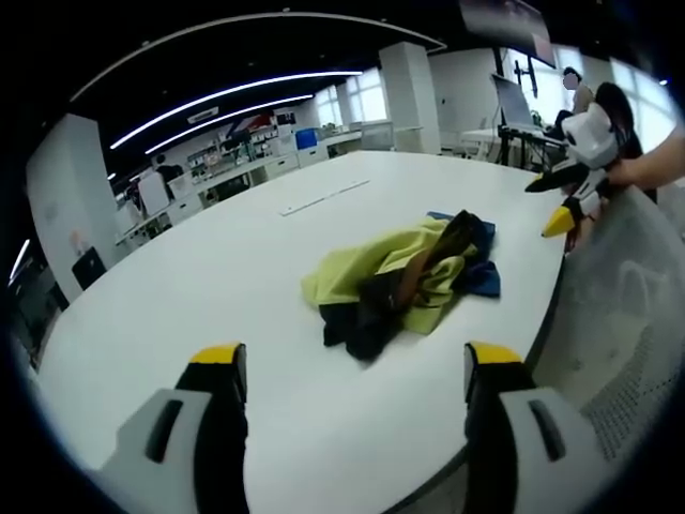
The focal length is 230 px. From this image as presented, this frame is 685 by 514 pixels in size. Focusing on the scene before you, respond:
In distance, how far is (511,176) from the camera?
0.57 meters

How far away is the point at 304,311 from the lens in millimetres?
270

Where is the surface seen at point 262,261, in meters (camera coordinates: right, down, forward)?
(-0.165, 0.018, 0.393)

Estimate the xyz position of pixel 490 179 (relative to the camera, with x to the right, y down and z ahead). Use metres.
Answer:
(0.418, -0.219, 0.564)

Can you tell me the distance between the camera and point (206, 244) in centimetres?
53.4

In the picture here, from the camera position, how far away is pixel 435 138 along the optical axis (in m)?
4.13

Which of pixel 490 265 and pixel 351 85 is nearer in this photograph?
pixel 490 265

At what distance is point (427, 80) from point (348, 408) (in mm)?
5241

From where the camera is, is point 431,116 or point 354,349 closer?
point 354,349

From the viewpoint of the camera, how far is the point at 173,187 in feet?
5.78

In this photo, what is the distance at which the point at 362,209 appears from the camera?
508 millimetres

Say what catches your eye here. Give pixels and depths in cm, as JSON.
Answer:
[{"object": "white table", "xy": [214, 278], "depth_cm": 37.4}, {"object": "thin strip", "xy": [324, 196], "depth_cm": 64.2}]

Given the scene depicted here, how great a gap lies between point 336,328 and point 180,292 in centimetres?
36.1

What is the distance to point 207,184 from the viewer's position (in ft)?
6.88

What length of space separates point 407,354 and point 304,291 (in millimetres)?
160

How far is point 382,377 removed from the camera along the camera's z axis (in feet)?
0.59

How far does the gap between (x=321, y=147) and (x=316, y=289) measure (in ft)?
8.53
